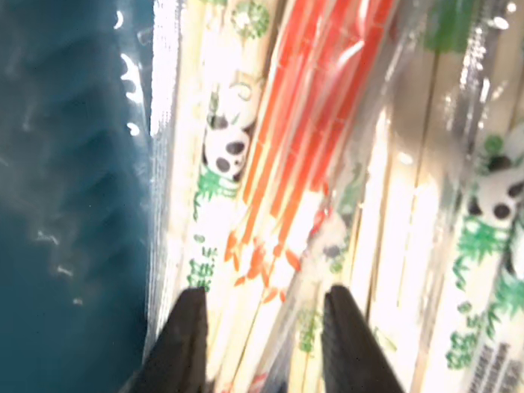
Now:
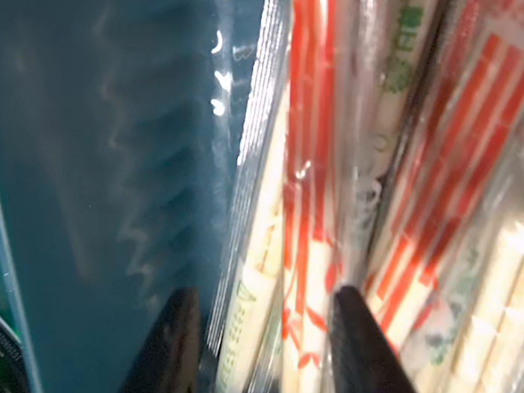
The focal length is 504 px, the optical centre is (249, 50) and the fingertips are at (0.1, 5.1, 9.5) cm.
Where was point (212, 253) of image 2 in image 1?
[145, 234]
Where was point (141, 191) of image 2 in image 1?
[60, 181]
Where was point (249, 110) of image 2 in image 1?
[155, 77]
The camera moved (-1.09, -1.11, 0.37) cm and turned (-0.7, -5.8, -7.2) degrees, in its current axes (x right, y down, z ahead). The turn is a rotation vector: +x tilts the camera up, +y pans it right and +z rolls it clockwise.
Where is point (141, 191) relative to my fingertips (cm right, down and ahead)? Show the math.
Match in image 1: (60, 181)
Lens distortion: small
Corrected for the turn = (60, 181) rotated by (0.7, 5.8, 7.2) degrees = (103, 150)
Disparity in y = 150 - 191 = -41 px
Pixels from centre = 150 - 50 = 100 px
Depth = (focal length * move down - pixels from centre * move ahead) / disparity = (504 * (-1.11) - 100 * 0.37) / (-41) = (-559.44 - 37) / (-41) = -596.44 / (-41) = 14.5 cm
Right of the camera: about -3.1 cm
Down from the camera: about 3.8 cm
Offset = (right, down, depth) - fingertips = (-3.1, 3.8, 14.5) - (0.1, 5.1, 9.5) = (-3.2, -1.3, 5.0) cm
Between the fingers? no
